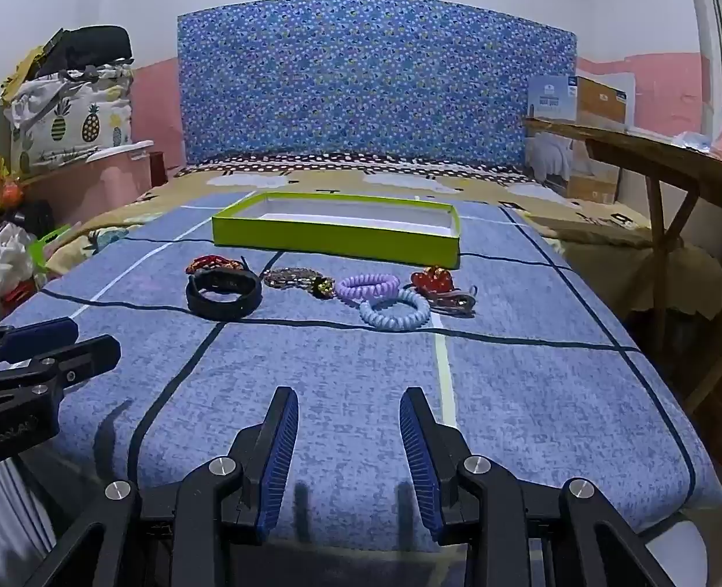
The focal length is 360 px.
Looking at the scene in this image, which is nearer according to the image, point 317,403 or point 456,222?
point 317,403

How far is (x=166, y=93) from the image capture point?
1.373m

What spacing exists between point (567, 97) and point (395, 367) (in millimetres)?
1450

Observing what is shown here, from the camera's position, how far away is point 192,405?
0.564ft

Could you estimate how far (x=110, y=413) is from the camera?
0.514 ft

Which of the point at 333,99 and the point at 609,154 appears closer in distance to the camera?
the point at 609,154

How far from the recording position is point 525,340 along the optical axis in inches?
9.57

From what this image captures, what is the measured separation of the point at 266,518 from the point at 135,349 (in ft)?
0.647

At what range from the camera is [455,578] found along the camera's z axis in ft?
0.371

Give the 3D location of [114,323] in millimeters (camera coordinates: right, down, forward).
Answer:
(-198, 23, 237)

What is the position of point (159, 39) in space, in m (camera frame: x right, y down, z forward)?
(-0.993, -1.311, 1.243)

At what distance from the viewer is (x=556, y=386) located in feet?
0.648

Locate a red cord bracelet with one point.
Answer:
[213,263]

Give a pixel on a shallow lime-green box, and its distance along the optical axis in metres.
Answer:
(335,242), 0.367 metres

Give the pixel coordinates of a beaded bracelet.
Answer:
(291, 277)

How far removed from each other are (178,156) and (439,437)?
1.858 metres

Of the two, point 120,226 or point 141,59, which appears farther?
point 141,59

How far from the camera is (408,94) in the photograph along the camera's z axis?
144.2 centimetres

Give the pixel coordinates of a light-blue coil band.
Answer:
[396,312]

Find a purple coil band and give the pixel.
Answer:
[368,286]

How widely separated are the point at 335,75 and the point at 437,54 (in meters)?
0.480

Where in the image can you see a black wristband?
[223,294]

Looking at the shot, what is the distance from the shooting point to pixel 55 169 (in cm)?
83.1
